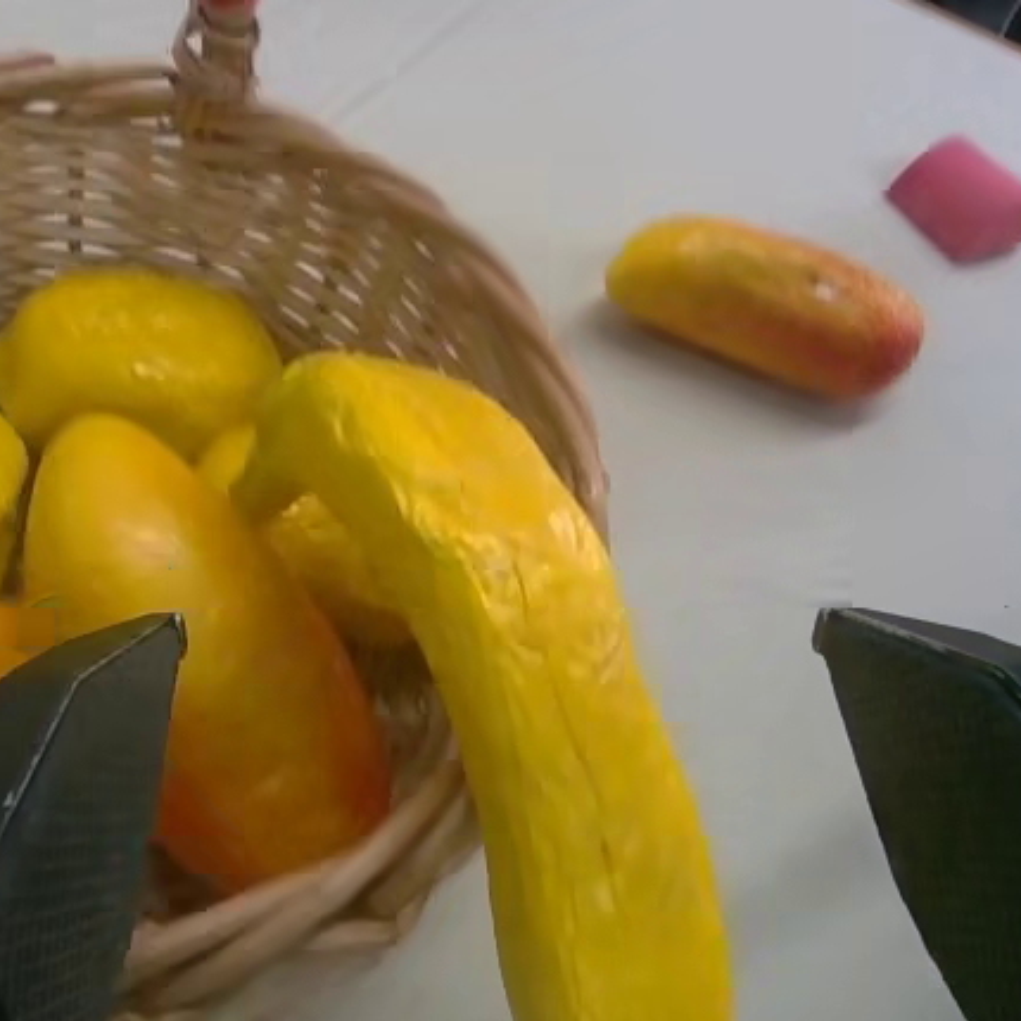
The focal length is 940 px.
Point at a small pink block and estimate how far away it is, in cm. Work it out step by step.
Position in the image: (967, 198)
Endpoints: (919, 158), (1017, 247)
Size in the image = √((1017 - 919)² + (247 - 158)²) = 132 px
Actual size ≈ 6.2 cm
Distance from the camera = focal length × actual size / size in the image = 940 × 6.2 / 132 = 44.2 cm
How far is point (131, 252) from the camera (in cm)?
25.8
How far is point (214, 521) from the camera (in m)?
0.18
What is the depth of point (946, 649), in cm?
8.0
